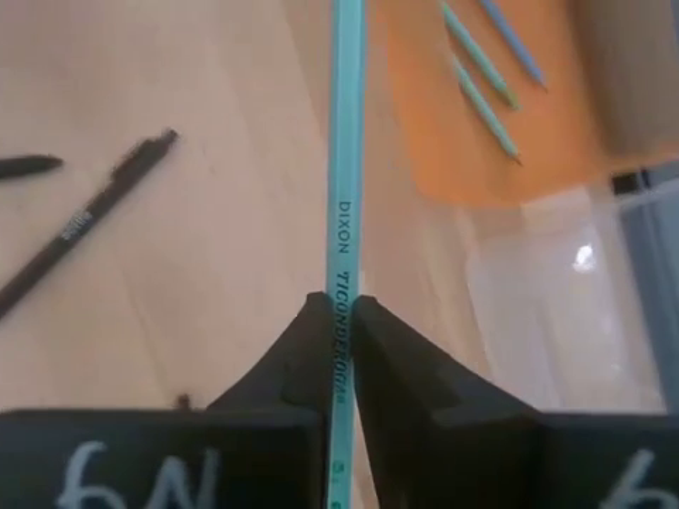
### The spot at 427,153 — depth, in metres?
0.316 metres

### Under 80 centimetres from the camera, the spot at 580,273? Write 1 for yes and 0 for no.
1

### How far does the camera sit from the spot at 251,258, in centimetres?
27.4 centimetres

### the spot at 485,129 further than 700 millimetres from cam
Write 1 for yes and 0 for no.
0

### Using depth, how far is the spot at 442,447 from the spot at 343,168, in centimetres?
5.9 centimetres

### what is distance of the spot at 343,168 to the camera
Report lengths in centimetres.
9.7 centimetres

